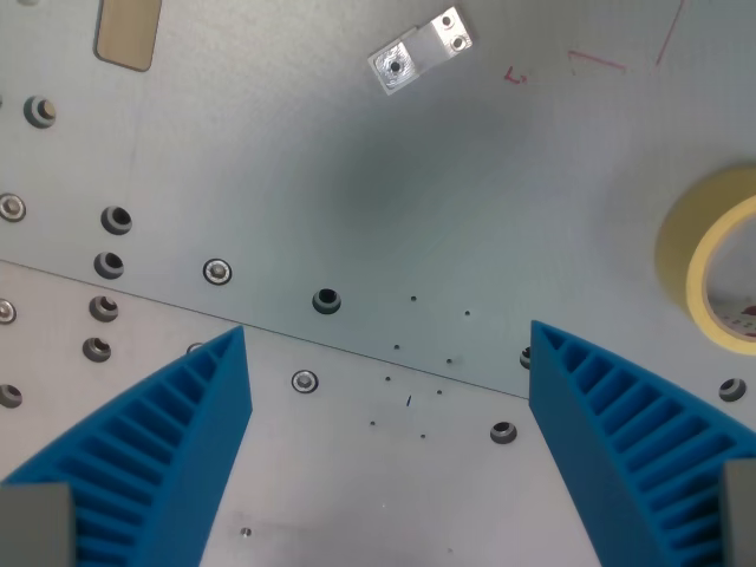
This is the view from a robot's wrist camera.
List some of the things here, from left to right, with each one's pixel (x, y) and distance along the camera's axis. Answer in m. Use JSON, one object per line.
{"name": "brown rectangular plate", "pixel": [128, 28], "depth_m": 0.388}
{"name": "silver metal bracket", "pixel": [402, 62], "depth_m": 0.393}
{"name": "yellow masking tape roll", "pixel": [688, 240], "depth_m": 0.400}

